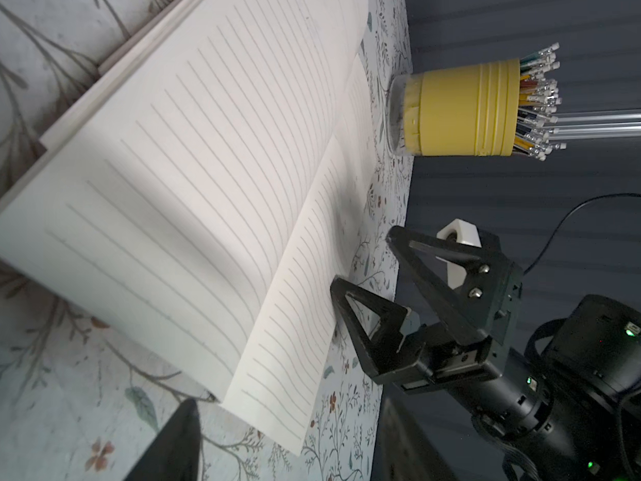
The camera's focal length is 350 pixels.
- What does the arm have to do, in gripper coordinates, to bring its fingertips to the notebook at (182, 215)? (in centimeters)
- It's 4 centimeters left, 3 centimeters up and 5 centimeters forward in the gripper's frame.
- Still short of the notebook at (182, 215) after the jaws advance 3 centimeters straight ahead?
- yes
